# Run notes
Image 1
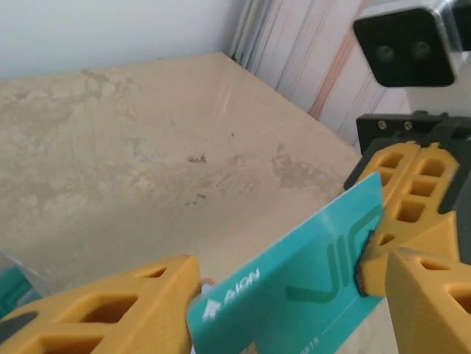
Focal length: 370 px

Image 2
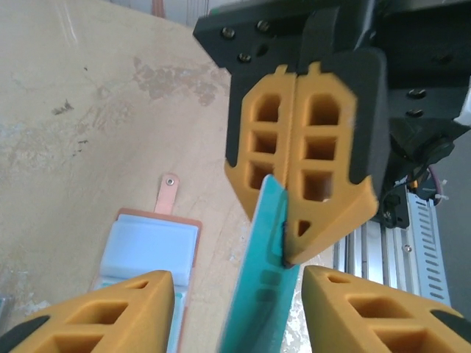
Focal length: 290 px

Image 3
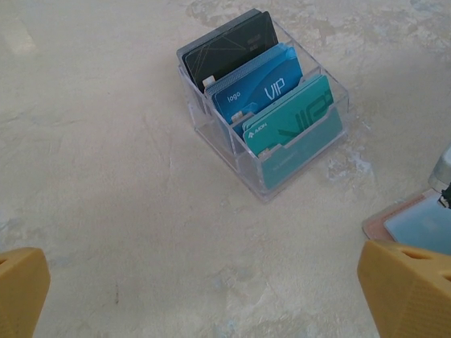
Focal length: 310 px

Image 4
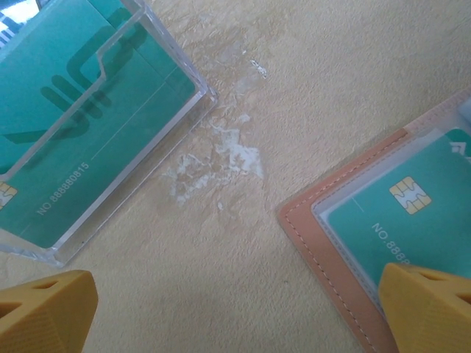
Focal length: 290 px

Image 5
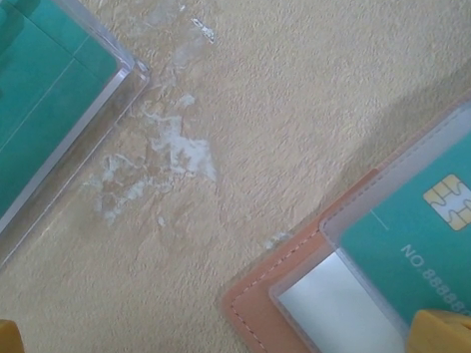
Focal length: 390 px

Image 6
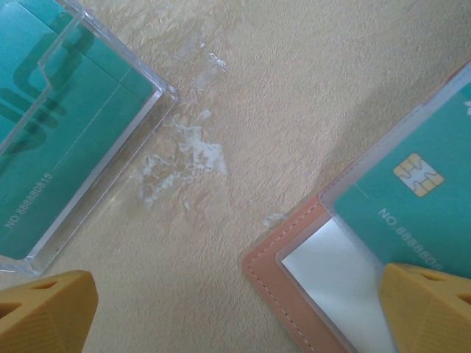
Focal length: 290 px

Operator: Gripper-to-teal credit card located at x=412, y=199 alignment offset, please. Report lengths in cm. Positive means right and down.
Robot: (5.4, -2.7)
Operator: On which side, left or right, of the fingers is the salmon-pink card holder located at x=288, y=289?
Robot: right
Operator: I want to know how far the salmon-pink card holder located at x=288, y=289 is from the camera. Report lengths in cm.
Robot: 10.4
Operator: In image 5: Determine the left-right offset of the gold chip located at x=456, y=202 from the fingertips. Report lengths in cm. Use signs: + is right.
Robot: 5.8
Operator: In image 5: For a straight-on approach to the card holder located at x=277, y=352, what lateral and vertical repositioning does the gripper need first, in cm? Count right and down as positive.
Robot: (1.8, 1.4)
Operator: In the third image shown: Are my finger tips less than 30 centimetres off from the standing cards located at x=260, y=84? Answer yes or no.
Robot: yes
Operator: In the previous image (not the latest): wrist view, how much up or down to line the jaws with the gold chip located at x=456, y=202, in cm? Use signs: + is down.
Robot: -2.9
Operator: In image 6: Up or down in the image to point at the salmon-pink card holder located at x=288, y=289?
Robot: down
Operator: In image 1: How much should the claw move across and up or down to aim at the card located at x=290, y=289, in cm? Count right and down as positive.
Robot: (0.0, 1.5)
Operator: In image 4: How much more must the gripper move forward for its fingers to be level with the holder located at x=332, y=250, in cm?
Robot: 1.3
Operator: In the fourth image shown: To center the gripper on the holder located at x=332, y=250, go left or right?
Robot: right
